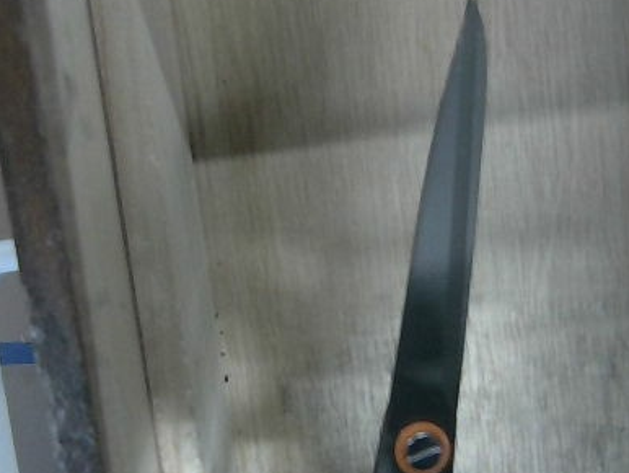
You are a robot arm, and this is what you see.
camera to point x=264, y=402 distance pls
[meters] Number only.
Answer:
0.209
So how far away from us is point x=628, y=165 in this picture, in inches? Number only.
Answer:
7.7
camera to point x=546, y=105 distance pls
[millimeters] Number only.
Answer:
196
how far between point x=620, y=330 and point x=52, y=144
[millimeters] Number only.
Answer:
150
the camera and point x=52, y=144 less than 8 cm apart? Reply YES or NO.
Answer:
NO
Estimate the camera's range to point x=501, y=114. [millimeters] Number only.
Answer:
197
